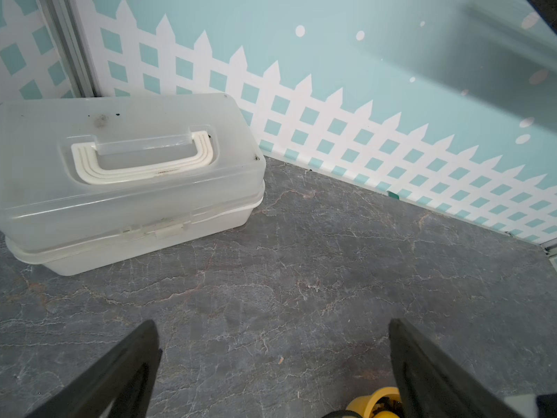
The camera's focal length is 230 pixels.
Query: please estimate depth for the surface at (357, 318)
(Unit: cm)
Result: 36.3 cm
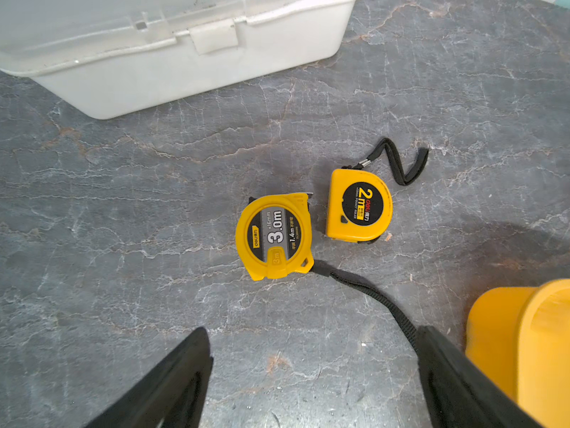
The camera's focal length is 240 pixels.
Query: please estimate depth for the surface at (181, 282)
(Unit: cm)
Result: 20.6 cm
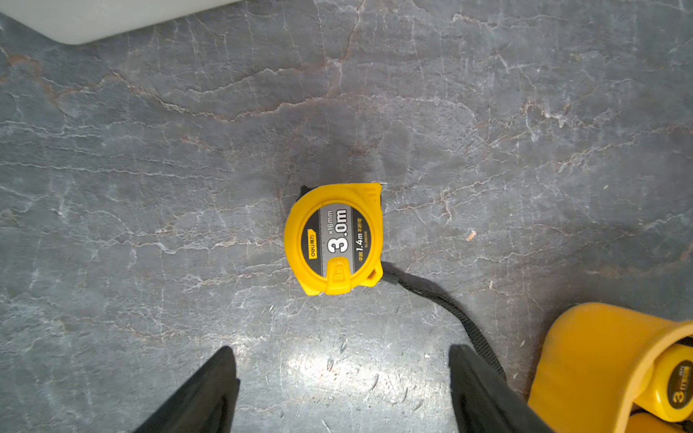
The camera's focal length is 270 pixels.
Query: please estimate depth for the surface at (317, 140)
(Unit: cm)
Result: 17.5 cm
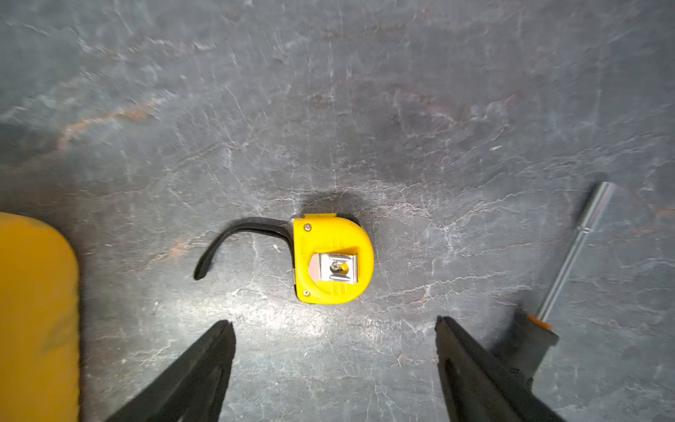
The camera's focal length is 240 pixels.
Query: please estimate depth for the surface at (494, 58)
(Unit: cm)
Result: 16.6 cm
